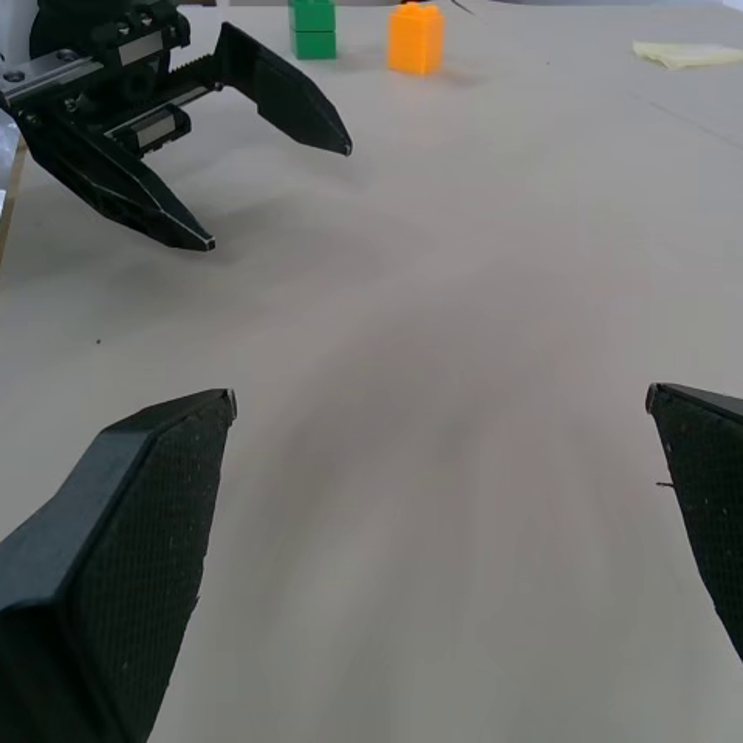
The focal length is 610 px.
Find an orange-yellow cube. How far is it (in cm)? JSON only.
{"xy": [417, 23], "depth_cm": 43.3}
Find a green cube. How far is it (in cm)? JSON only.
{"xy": [310, 45], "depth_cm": 45.0}
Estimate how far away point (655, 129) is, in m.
0.395
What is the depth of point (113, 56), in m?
0.215
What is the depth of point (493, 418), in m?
0.175
